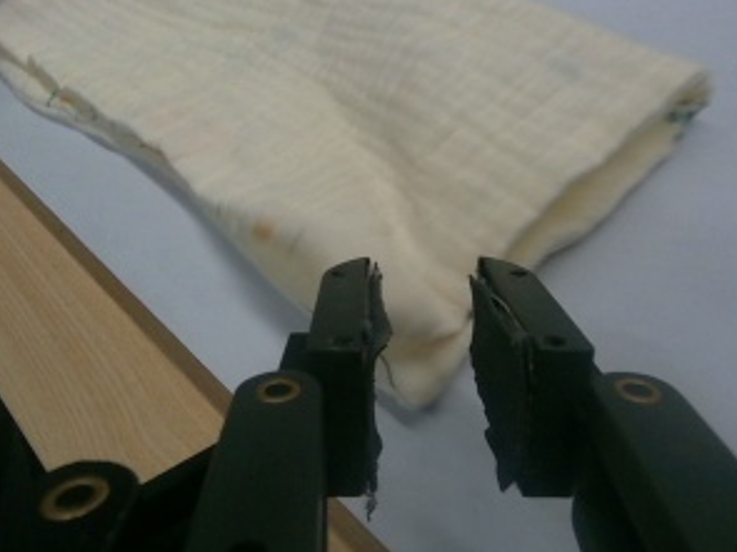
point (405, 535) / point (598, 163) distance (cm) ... 10.8
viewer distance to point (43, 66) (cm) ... 24.9
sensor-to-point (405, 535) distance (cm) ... 12.2
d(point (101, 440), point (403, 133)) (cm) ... 12.9
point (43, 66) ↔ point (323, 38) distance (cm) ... 13.3
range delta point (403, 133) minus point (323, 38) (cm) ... -4.8
